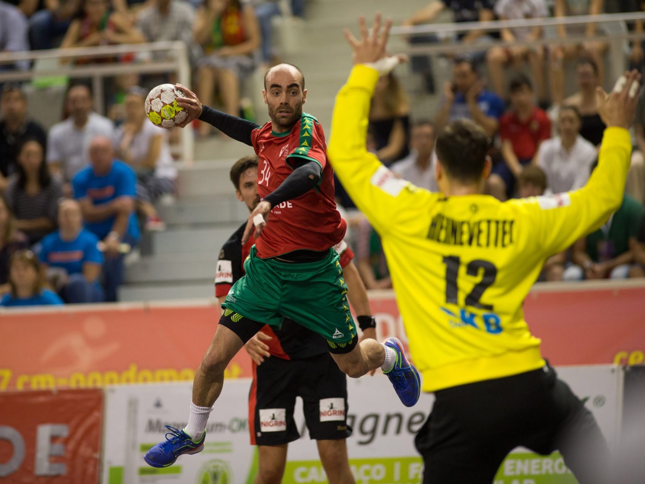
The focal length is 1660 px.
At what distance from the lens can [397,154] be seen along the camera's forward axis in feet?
66.9

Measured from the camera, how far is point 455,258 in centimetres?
729

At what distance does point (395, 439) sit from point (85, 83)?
10.7 metres

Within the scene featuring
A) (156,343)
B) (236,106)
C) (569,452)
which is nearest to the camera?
(569,452)

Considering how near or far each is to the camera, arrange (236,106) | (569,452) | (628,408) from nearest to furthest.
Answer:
(569,452)
(628,408)
(236,106)

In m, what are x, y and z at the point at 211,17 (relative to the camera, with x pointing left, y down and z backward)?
(1.54, -3.12, -23.15)

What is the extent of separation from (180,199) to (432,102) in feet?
13.3

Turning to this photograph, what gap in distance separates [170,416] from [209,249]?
780cm

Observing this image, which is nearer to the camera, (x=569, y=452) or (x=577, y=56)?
(x=569, y=452)

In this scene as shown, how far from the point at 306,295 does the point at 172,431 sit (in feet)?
4.06

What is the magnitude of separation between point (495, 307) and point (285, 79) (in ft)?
8.31

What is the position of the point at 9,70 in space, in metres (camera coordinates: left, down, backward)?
(4.42, -2.43, -23.49)

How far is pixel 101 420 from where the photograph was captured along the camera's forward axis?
1307cm

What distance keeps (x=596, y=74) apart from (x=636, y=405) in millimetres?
6734

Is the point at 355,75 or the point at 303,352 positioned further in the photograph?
the point at 303,352

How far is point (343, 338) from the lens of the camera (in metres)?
9.48

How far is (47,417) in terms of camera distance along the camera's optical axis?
13126 millimetres

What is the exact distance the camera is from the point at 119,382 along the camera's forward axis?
1641 cm

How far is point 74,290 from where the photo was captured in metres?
18.7

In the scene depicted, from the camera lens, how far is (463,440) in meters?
7.05

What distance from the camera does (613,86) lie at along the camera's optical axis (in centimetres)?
1813

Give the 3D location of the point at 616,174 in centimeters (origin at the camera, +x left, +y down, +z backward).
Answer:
(-128, -29, -726)

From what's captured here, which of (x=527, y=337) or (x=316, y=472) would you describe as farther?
(x=316, y=472)
